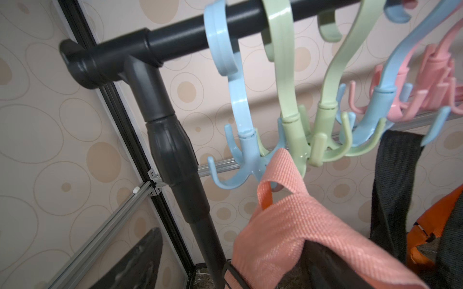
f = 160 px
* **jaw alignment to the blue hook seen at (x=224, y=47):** left 3 mm, up 93 mm
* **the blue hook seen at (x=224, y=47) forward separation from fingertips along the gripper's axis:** 60 mm
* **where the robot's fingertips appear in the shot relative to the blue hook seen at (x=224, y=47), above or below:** below
